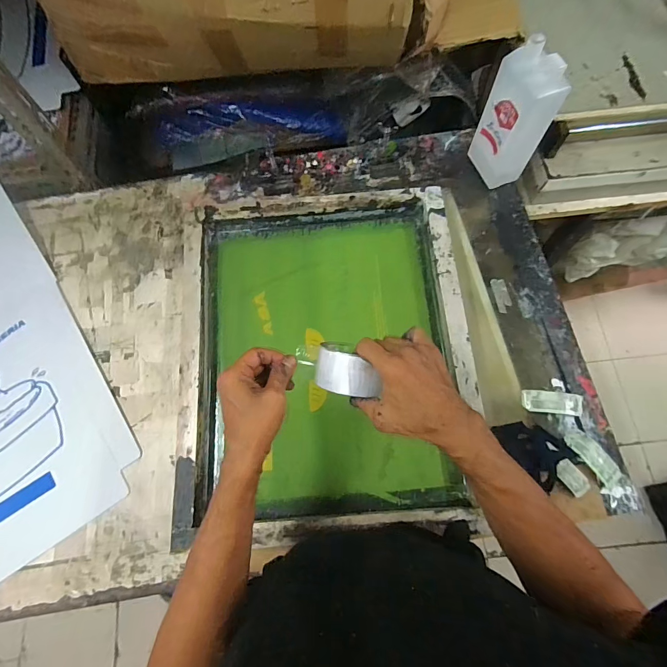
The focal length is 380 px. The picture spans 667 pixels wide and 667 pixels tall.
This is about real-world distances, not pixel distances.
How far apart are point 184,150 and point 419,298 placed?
732 millimetres

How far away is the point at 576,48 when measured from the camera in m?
0.826

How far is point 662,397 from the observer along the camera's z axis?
1.254 m

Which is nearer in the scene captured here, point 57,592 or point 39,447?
point 57,592

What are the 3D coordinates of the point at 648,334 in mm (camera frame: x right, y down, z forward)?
(1147, 3, 1368)

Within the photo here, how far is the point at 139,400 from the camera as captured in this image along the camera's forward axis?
0.612 meters

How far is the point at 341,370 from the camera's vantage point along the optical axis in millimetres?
422

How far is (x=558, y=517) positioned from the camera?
0.358m

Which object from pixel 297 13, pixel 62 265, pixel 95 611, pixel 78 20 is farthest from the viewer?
pixel 95 611

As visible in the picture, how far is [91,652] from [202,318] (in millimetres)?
1256

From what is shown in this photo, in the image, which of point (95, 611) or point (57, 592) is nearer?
point (57, 592)

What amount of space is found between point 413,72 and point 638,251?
71.6 centimetres

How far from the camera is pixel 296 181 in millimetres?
717

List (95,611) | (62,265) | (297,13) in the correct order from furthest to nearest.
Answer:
(95,611) > (62,265) > (297,13)

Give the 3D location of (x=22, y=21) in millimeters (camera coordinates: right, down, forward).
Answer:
(-609, -610, 734)

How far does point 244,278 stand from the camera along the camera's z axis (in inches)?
26.32

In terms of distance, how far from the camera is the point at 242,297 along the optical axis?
2.147 feet

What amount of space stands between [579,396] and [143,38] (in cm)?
86.6

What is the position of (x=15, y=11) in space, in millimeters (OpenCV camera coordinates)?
(-611, -620, 722)

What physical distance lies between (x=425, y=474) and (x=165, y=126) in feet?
3.116

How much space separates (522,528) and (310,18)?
666mm

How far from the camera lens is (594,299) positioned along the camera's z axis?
4.451ft

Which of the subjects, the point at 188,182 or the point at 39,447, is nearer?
the point at 39,447
